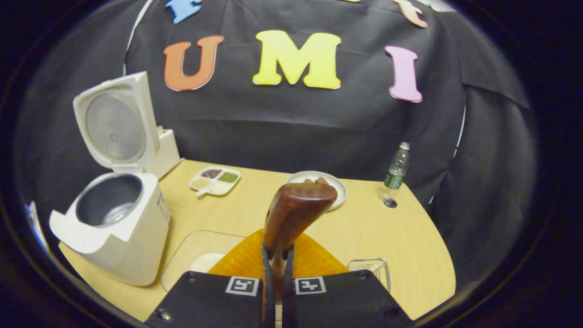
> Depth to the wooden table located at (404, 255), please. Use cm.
30.7 centimetres
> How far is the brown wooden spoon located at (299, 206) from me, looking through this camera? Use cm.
8.0 centimetres
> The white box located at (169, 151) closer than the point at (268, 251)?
no
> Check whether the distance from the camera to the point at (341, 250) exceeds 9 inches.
yes
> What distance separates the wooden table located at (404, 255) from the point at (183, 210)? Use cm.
60.8 centimetres
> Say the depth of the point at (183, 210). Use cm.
41.5 centimetres
